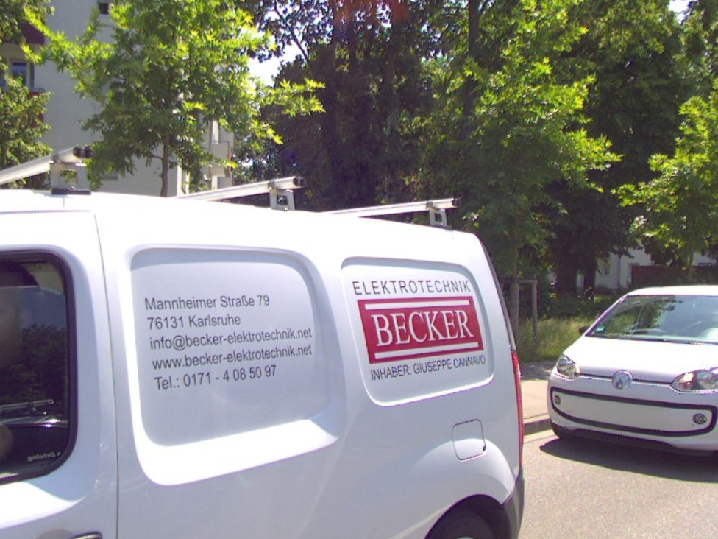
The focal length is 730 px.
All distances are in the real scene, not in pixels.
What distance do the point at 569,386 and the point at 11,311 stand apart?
19.6 feet

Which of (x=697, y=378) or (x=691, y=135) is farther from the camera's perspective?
(x=691, y=135)

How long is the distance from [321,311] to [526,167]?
11.3m

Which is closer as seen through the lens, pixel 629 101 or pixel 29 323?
pixel 29 323

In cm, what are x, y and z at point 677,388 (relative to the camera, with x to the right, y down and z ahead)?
(256, 94, 649)

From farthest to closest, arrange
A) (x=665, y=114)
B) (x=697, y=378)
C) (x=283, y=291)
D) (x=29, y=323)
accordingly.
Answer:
(x=665, y=114) → (x=697, y=378) → (x=283, y=291) → (x=29, y=323)

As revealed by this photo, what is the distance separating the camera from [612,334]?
7.34 metres

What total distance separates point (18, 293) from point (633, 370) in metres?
5.78

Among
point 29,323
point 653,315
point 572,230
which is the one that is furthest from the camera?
point 572,230

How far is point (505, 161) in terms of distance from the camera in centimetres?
1392

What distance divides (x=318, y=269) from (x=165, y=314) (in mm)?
710

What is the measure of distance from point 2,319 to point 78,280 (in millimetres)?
217

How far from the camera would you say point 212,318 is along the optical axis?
2.15 m

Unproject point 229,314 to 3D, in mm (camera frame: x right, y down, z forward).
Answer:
(-404, 132, 2222)

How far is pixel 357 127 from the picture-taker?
1661 cm

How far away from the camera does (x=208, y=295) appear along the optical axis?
2.18 m

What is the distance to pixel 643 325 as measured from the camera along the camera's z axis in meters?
8.64

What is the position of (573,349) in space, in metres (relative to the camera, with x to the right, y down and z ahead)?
(1.98, 0.73, 7.35)

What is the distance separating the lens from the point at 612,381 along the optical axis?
22.4 ft

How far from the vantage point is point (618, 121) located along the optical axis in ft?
84.1

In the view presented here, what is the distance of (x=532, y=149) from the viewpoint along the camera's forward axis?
42.5 ft

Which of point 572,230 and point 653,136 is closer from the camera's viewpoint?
point 653,136

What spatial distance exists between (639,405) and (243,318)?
17.2 ft
